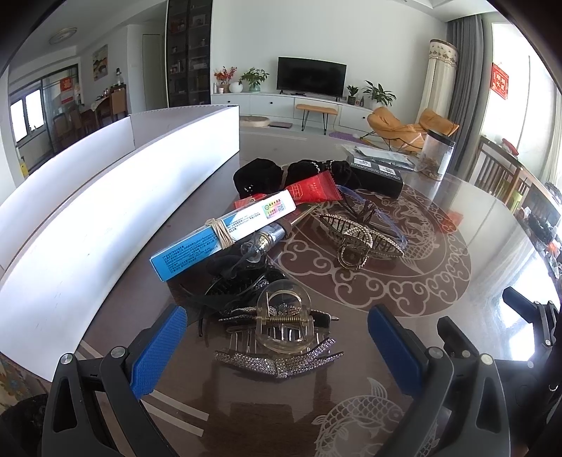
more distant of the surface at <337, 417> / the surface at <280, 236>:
the surface at <280, 236>
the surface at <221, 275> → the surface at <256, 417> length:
0.112 m
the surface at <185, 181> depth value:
0.265 m
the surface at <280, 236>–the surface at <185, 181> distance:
0.155 m
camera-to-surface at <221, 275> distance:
0.166 m
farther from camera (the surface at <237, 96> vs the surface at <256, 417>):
the surface at <237, 96>
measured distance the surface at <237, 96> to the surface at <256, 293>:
3.048 m
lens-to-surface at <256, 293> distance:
0.156 m
